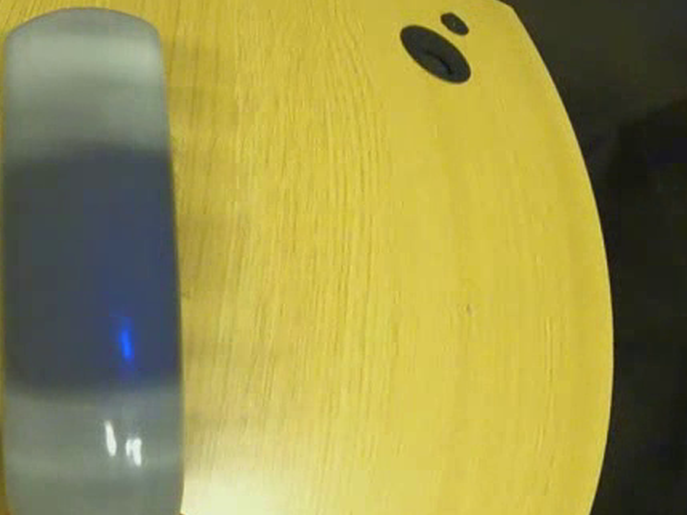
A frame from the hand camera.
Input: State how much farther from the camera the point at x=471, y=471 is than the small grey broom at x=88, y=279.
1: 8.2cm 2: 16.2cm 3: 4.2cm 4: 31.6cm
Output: 2: 16.2cm
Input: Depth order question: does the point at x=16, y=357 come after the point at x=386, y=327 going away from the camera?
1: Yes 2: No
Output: 2: No
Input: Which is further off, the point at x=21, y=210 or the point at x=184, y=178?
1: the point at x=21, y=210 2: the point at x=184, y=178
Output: 2: the point at x=184, y=178
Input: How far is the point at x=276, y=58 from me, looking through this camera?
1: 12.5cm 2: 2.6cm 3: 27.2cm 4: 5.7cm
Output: 3: 27.2cm
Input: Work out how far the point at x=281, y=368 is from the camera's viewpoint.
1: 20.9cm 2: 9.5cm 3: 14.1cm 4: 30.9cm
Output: 1: 20.9cm
